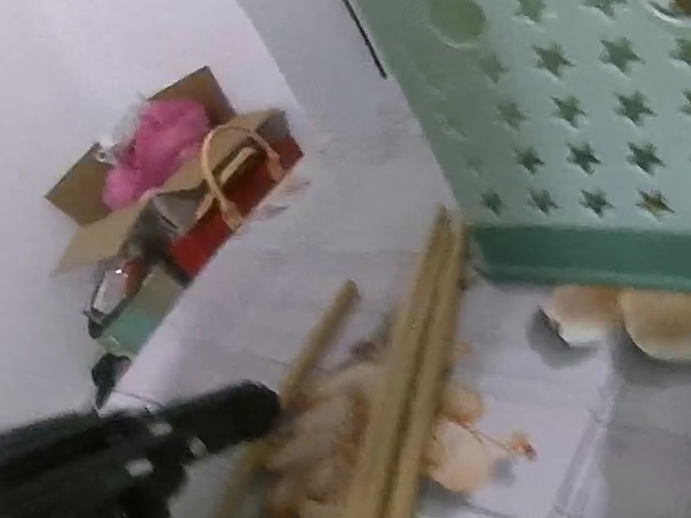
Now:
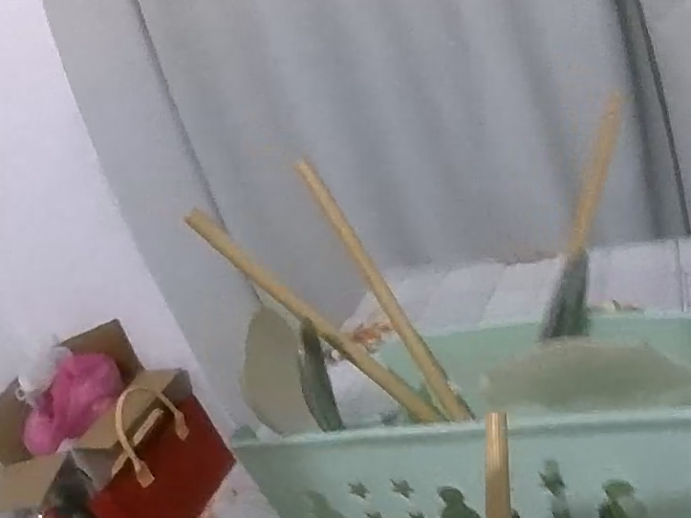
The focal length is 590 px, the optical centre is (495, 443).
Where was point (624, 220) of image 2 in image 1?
out of view
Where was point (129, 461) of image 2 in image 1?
[216, 200]
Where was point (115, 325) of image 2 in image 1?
[205, 72]
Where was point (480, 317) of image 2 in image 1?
out of view
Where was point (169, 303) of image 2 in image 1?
[265, 41]
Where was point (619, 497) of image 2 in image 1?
out of view
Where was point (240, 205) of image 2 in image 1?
out of view
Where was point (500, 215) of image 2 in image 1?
out of view
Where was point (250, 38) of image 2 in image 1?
out of view
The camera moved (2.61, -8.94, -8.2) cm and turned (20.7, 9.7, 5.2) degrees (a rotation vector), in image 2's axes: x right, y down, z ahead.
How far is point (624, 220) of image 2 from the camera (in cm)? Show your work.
In image 1: out of view, so can't triangulate
Estimated depth ≈ 107.5 cm
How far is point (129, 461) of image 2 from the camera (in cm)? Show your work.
In image 1: (216, 200)
Lens distortion: too large to triangulate
Estimated depth ≈ 103.7 cm
